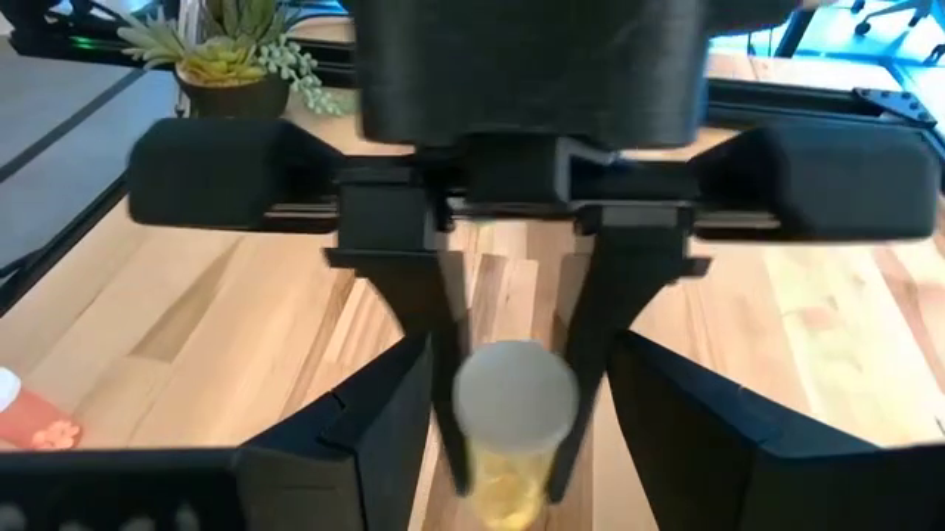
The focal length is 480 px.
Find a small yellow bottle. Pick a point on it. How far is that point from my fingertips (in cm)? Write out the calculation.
Where the fingertips would meet: pixel (528, 347), depth ≈ 10.9 cm
Small yellow bottle: pixel (517, 384), depth ≈ 10.6 cm
Ahead = object depth - fingertip depth = 10.6 - 10.9 = -0.3 cm
Right of the fingertips ≈ -0.3 cm
Down from the fingertips ≈ 0.8 cm
Distance = √(ahead² + right² + down²) = √((-0.3)² + (-0.3)² + 0.8²) = 0.9 cm
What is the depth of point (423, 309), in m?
0.122
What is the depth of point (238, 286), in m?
0.346
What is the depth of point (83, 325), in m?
0.320
